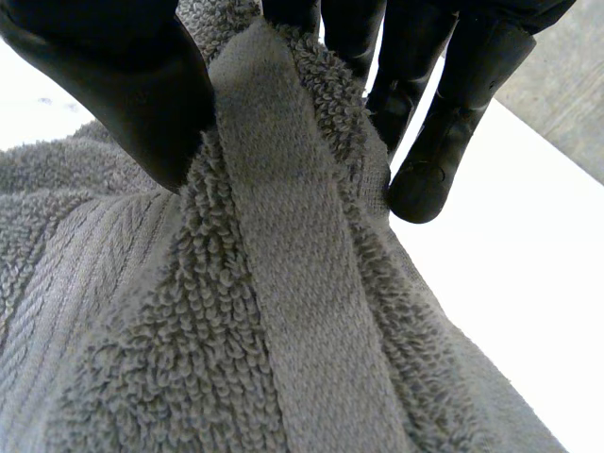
* **real distance the spot at pixel (537,87) to the spot at pixel (551,198):** 22.0 cm
* **the spot at pixel (512,238) depth value:** 44.4 cm
* **3D distance between the spot at pixel (489,195) and the spot at pixel (570,284):** 13.8 cm
* **greater camera distance (the spot at pixel (586,268), the spot at pixel (537,87)):** the spot at pixel (537,87)
* **the spot at pixel (551,198) range from camera:** 50.5 cm
